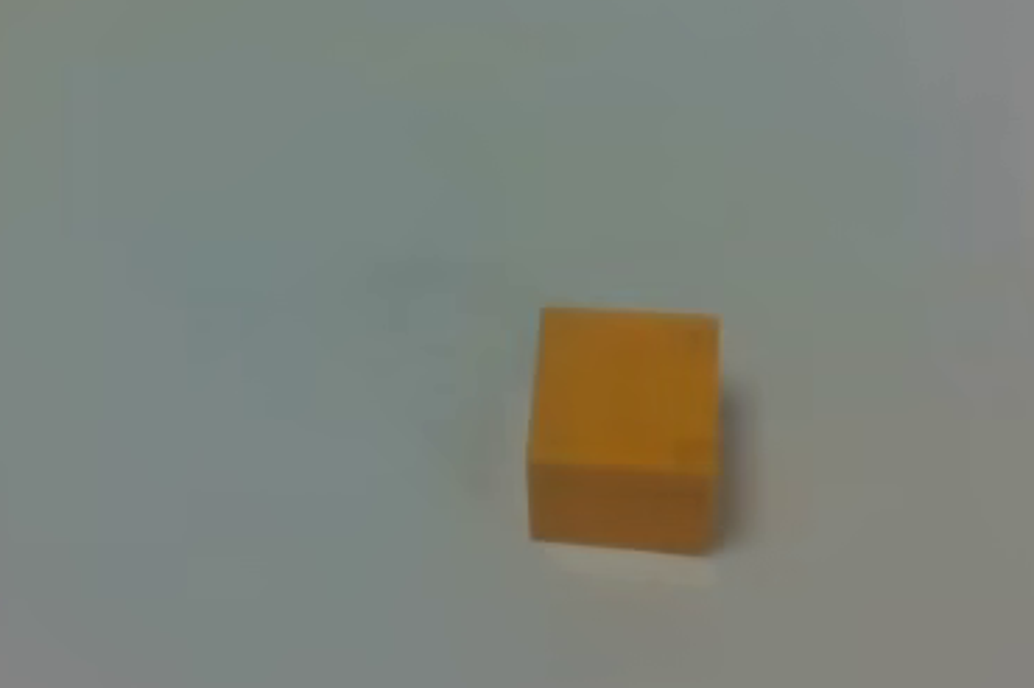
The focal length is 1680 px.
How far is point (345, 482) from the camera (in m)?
0.399
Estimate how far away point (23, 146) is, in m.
0.477
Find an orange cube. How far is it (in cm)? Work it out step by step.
Pixel: (624, 426)
Edge pixels: (624, 311), (624, 549)
Span in pixels = 549 − 311 = 238 px
Real span ≈ 5.3 cm
Distance = focal length × real span ÷ span in pixels = 1680 × 5.3 ÷ 238 = 37.4 cm
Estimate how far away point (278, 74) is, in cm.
48.4
